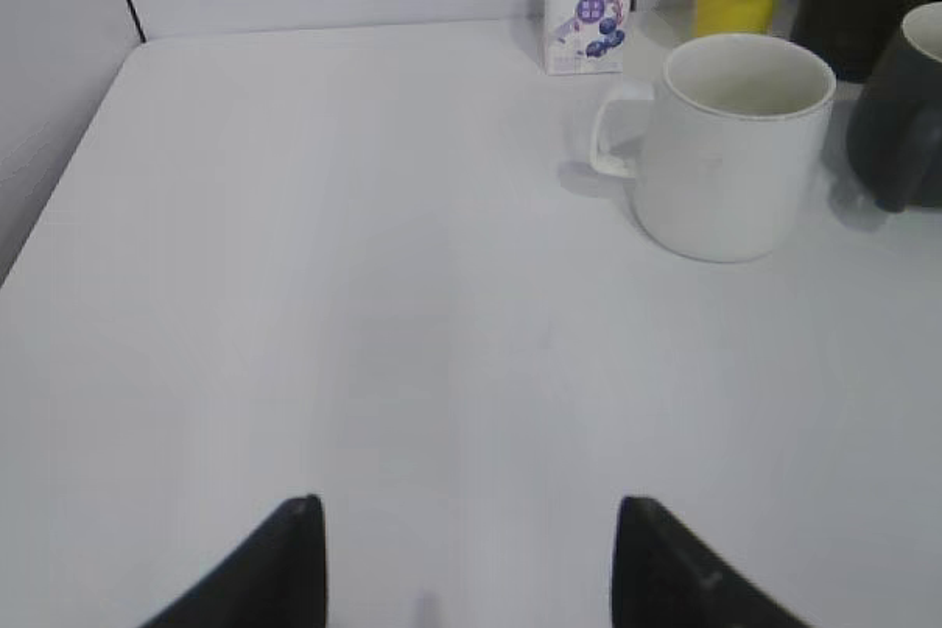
Q1. Please say distance from gripper finger tip until the white handle. I need it in centimetres. Round it.
A1. 33 centimeters

